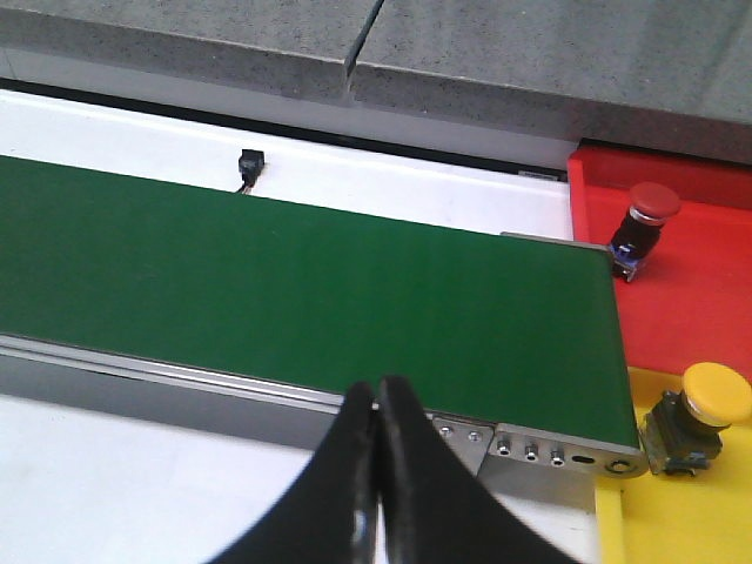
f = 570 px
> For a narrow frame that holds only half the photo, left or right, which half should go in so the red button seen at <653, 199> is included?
Right.
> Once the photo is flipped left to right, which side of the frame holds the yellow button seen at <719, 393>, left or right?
Left.
